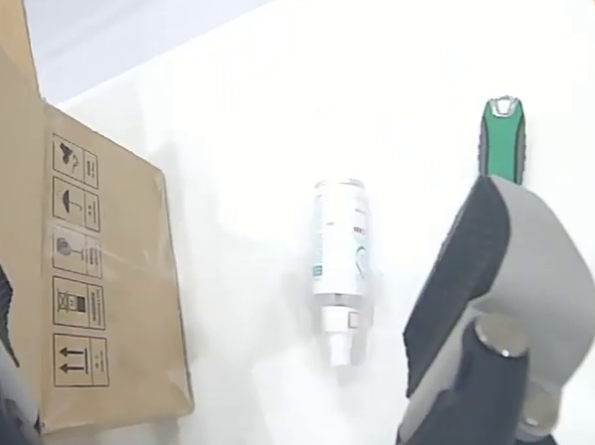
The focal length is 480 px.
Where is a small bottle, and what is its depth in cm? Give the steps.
Pixel: (339, 275)
Endpoints: (340, 180), (340, 365)
Apparent span = 365 − 180 = 185 px
True span ≈ 12.8 cm
Distance = focal length × true span ÷ apparent span = 480 × 12.8 ÷ 185 = 33.2 cm
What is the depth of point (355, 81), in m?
0.424
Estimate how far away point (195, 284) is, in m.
0.438
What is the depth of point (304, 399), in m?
0.357
